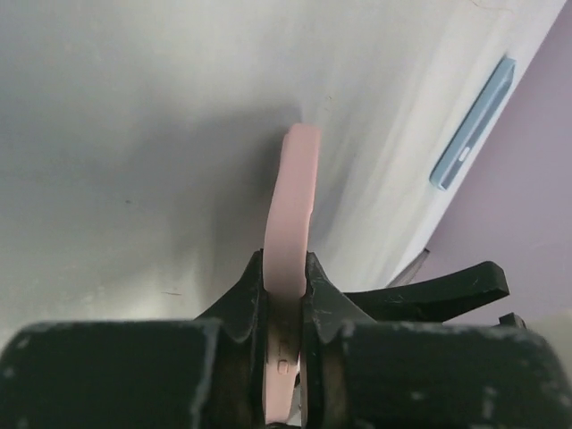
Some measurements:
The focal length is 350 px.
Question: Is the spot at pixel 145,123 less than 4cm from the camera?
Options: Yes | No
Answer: No

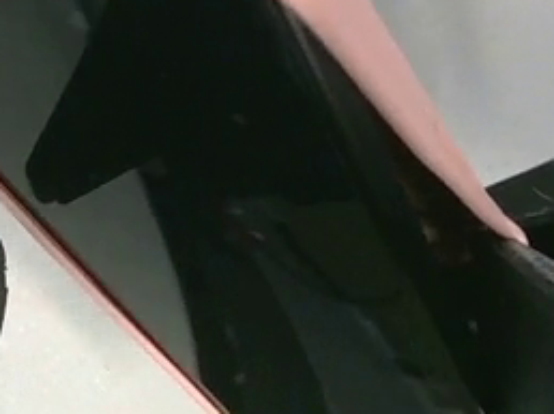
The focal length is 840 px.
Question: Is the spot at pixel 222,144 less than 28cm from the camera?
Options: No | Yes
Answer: Yes

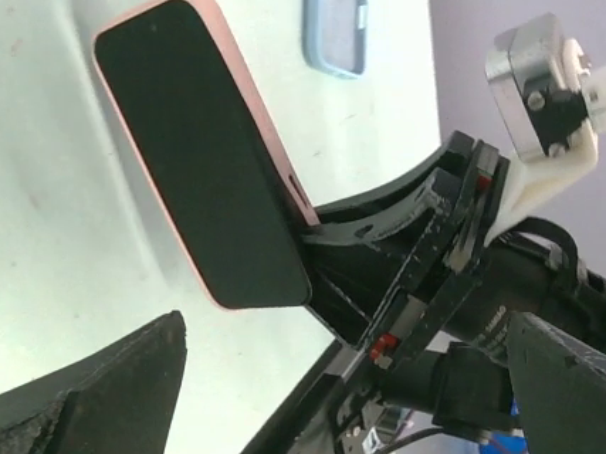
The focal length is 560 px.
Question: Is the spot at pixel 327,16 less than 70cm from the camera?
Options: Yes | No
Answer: Yes

